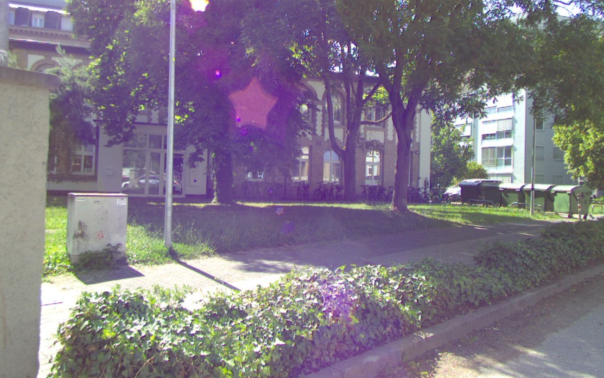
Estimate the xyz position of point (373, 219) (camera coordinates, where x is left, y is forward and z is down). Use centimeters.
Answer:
(-200, 1349, 82)

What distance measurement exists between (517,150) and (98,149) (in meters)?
46.5

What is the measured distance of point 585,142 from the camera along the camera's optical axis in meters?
37.2

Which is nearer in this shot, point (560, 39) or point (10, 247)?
point (10, 247)

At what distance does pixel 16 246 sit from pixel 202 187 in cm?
1753

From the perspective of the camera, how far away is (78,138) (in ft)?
67.4

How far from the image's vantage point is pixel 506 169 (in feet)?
181

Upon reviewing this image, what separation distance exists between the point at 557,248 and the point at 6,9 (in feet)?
24.4

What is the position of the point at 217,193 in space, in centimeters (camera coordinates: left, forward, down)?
(359, 1927, 16)

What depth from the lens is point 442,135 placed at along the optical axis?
151ft

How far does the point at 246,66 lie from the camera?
1101cm

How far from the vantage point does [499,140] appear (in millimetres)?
56133

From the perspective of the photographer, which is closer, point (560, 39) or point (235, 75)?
point (560, 39)

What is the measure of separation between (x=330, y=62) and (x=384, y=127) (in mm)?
22917

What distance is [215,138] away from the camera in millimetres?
13320

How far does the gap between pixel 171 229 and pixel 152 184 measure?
17366mm

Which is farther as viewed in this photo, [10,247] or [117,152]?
[117,152]

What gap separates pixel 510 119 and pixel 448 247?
167 feet

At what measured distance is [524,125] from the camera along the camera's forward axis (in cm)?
5302

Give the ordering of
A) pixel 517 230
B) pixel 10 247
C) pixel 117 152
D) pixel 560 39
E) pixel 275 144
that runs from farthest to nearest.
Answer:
pixel 117 152
pixel 275 144
pixel 517 230
pixel 560 39
pixel 10 247

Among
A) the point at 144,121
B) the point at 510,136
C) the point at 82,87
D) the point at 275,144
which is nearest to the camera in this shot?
the point at 275,144

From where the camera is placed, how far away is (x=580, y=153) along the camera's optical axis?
128 feet

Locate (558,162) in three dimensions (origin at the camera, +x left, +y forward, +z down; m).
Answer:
(-28.29, 54.10, -2.93)
